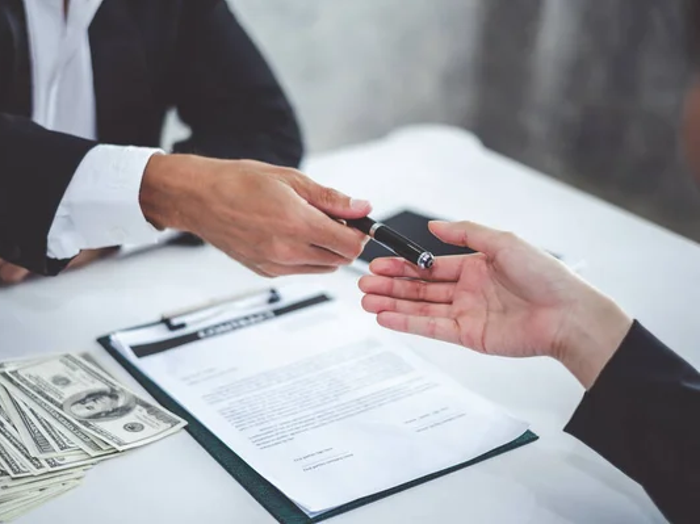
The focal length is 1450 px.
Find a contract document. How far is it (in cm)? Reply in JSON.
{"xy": [315, 394], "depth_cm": 109.2}
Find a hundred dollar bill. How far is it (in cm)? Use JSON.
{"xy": [95, 402], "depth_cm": 108.1}
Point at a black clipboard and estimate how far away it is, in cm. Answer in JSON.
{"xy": [251, 476], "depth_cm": 100.6}
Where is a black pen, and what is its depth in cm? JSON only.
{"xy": [394, 242], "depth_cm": 107.7}
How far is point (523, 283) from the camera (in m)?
1.02
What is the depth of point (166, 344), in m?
1.16
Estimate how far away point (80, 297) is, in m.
1.25
